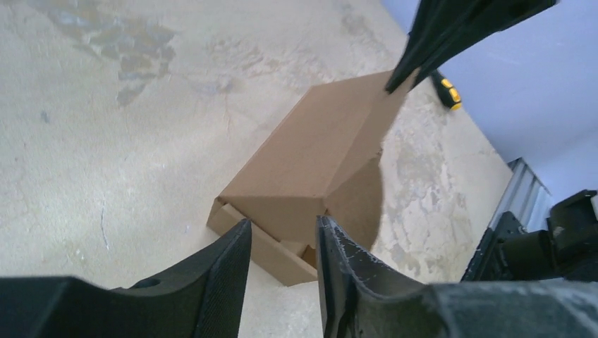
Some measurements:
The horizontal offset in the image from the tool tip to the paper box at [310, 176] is 1.2cm to the right.
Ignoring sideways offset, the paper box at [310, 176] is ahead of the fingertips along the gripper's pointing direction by 4.5cm.
